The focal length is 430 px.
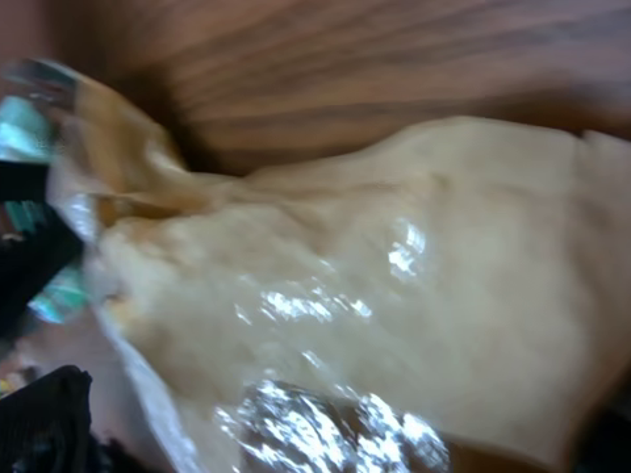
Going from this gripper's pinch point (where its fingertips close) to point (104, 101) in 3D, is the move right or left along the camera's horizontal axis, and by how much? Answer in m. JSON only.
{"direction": "left", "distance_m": 0.066}

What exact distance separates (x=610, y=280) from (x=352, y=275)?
0.04 metres

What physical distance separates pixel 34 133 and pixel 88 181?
124mm

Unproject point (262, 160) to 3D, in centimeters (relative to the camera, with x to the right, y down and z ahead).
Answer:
(-1.5, -2.2, 12.2)

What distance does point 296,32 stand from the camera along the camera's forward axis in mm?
97

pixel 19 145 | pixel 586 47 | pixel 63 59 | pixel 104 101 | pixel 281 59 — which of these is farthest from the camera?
pixel 19 145

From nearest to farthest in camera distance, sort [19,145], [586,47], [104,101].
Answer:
[586,47], [104,101], [19,145]

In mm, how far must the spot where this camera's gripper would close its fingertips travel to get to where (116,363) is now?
284

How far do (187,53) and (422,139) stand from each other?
8.1 cm

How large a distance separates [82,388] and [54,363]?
1.904 feet

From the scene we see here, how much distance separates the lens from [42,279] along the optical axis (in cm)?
14.6

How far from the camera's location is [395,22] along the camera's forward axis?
8.1cm

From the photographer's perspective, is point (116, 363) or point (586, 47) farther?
point (116, 363)

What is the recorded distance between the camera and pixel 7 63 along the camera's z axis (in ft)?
0.76

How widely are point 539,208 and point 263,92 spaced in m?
0.07

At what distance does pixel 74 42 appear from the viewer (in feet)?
0.56

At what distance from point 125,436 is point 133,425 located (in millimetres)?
60

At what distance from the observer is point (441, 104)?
0.267 ft

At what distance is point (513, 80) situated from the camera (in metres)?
0.07

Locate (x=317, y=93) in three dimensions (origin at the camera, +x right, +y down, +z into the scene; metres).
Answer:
(0.000, -0.033, 0.100)

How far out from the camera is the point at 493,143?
74 mm

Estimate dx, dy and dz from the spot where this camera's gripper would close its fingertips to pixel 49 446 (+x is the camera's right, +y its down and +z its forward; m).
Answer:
(-0.049, 0.005, -0.016)

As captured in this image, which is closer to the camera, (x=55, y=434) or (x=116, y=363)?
(x=55, y=434)

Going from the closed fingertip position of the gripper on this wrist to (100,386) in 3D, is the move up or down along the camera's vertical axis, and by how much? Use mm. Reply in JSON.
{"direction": "down", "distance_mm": 112}

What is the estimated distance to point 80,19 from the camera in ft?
0.52

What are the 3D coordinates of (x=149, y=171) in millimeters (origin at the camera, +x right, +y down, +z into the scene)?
(-51, -20, 131)

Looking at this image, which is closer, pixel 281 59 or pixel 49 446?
pixel 49 446
